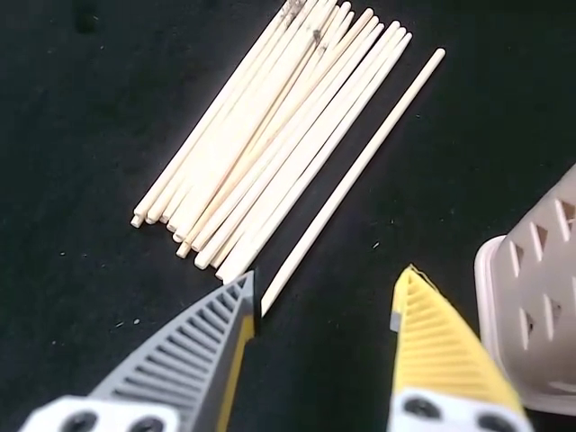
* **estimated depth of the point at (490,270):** 6.9 in
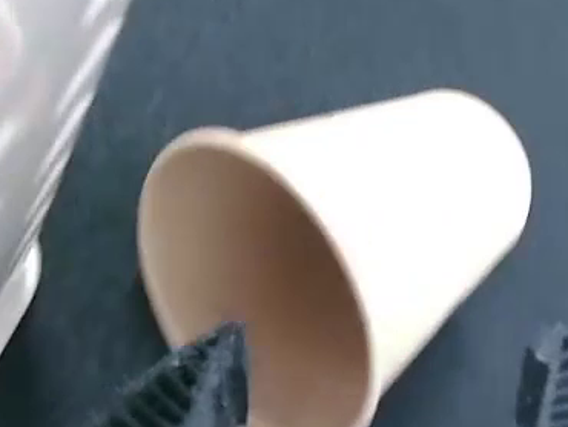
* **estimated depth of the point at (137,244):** 7.3 in
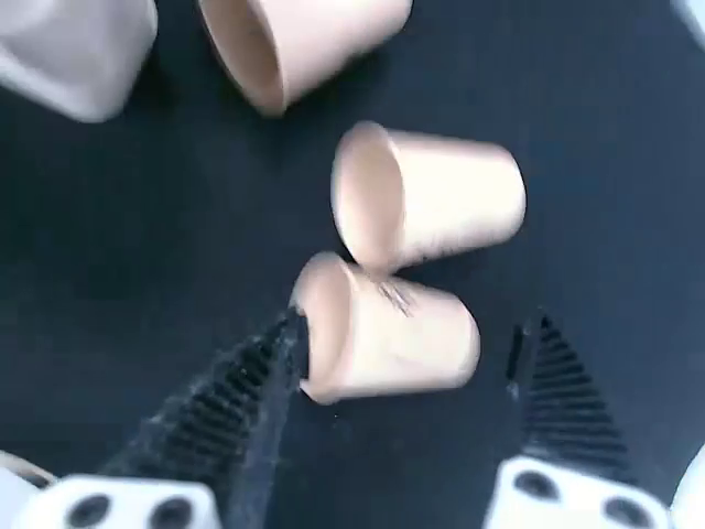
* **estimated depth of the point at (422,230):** 9.4 in
